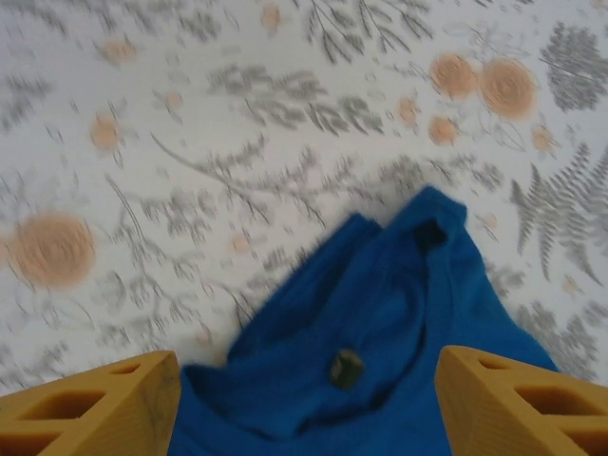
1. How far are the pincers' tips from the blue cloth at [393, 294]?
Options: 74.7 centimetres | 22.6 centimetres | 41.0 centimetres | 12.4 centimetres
12.4 centimetres
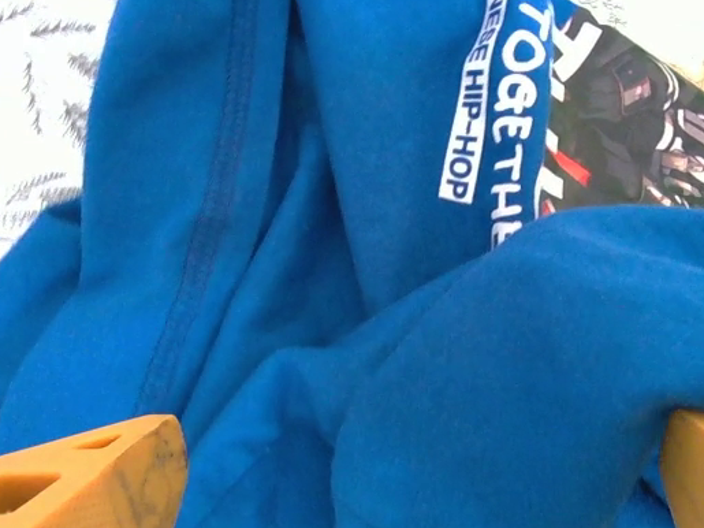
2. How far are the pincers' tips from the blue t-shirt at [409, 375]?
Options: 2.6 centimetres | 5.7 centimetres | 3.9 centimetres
2.6 centimetres
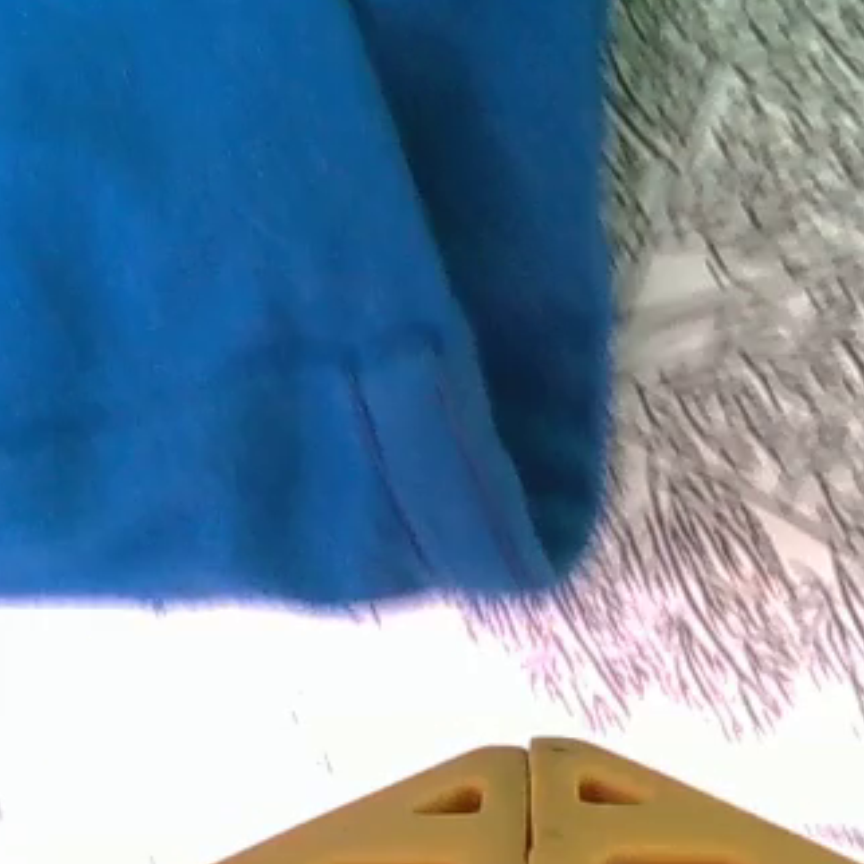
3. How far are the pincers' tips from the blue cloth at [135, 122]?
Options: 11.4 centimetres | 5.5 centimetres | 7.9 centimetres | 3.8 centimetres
7.9 centimetres
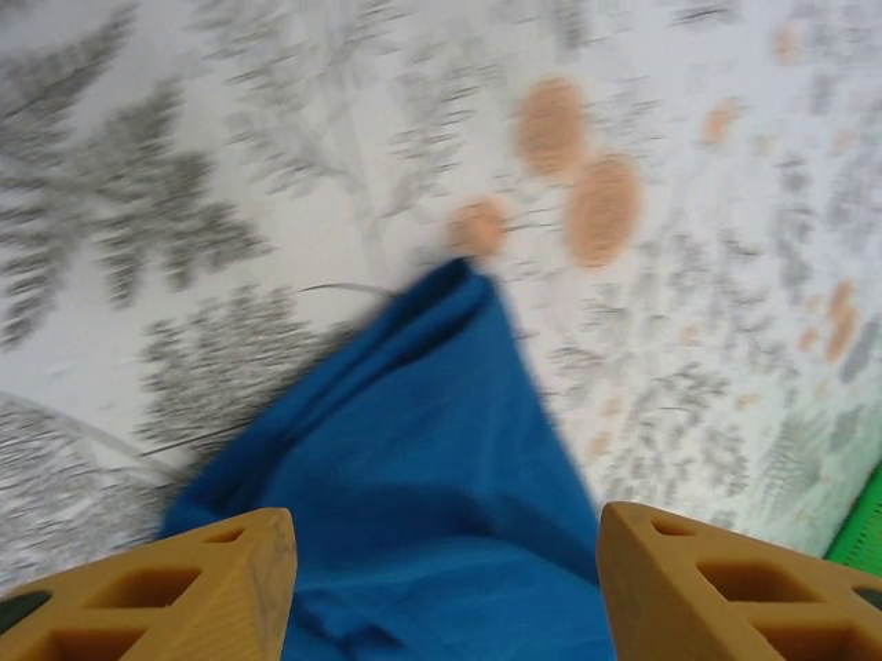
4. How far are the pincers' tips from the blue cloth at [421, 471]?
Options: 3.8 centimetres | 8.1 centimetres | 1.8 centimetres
8.1 centimetres
